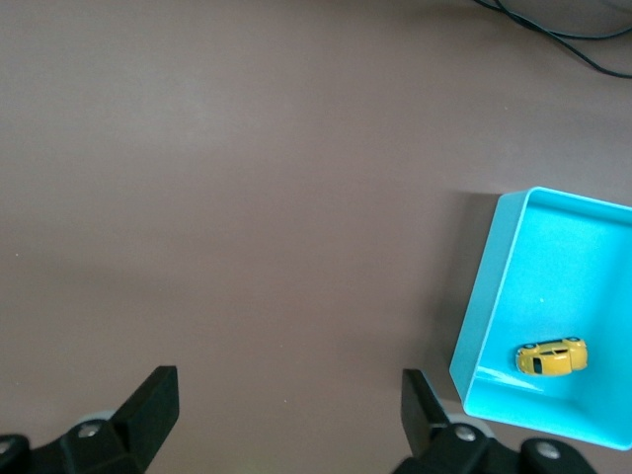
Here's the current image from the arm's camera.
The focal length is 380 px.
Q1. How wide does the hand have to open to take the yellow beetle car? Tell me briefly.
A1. Around 5.0 centimetres, I'd say.

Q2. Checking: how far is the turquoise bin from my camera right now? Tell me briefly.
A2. 49.0 centimetres, roughly.

